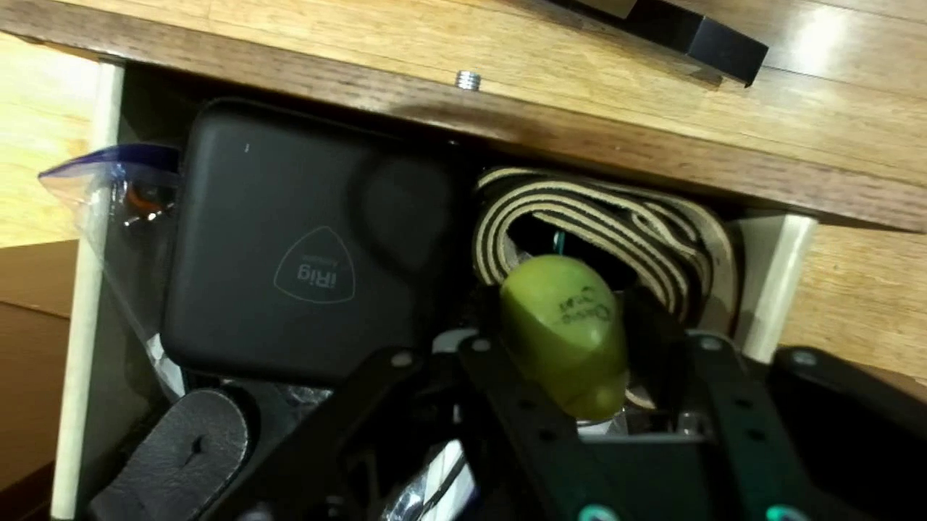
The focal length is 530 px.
depth to the egg - 15 centimeters
width across the black iRig case - 12 centimeters
farther of the dark pouch and the black iRig case - the dark pouch
the rolled belt range from camera - 24 centimeters
